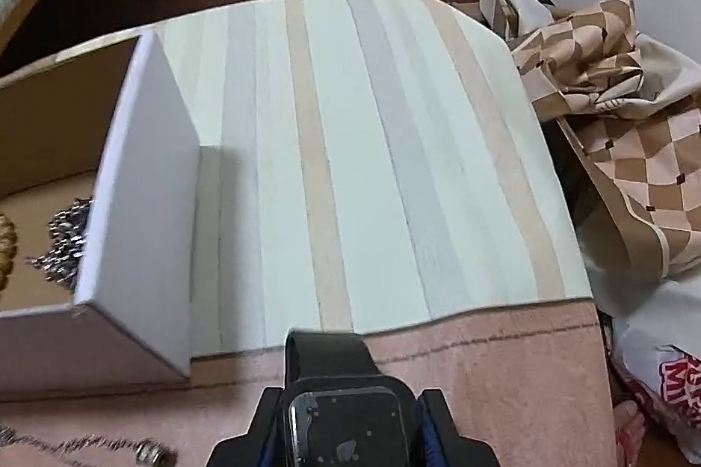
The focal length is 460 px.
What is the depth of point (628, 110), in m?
0.51
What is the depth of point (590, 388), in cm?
15.6
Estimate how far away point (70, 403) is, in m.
0.16
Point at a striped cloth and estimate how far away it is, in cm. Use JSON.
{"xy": [377, 182], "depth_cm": 19.9}
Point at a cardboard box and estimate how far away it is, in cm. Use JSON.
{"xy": [99, 122], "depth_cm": 18.6}
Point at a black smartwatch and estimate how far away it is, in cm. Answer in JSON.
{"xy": [348, 422], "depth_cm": 10.1}
